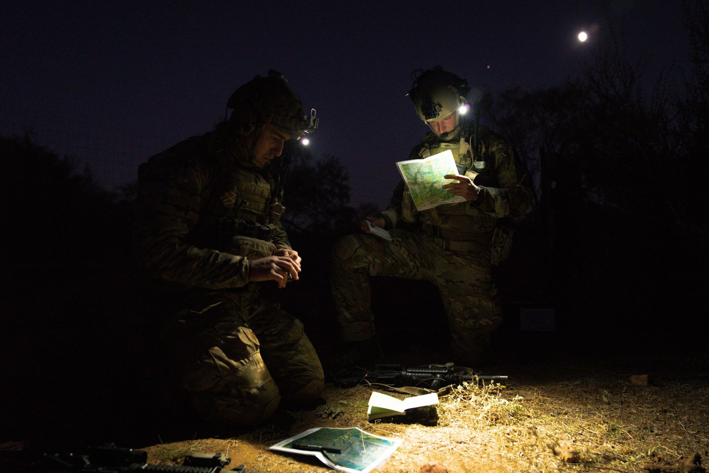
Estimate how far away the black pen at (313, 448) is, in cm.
214.3
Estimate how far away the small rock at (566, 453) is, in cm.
212.1
